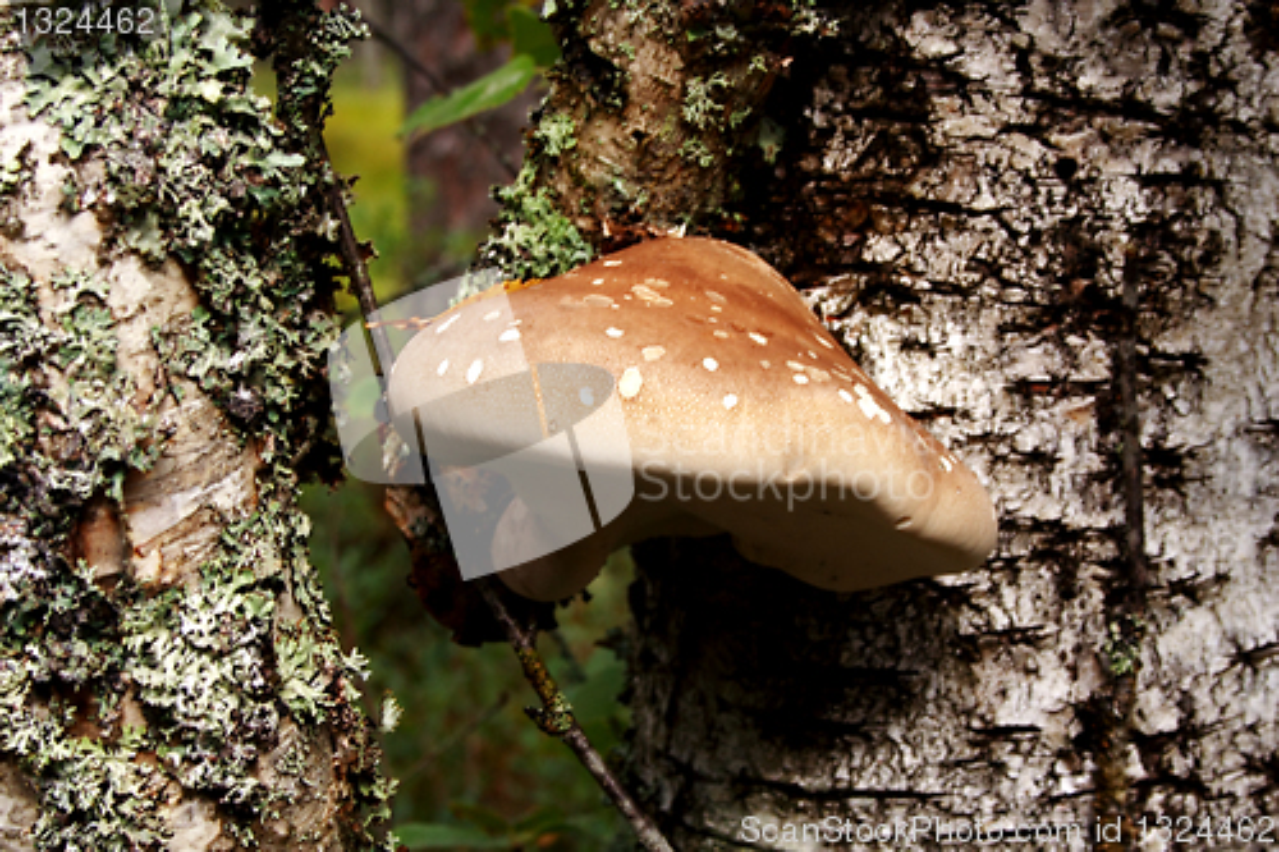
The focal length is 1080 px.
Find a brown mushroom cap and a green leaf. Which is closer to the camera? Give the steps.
Brown mushroom cap: at (697, 423), depth ≈ 20.2 cm
Green leaf: at (474, 95), depth ≈ 36.1 cm
Comparison: 20.2 < 36.1
Closer: brown mushroom cap
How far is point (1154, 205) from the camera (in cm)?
27.1
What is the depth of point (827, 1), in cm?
26.8
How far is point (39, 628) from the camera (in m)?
0.20
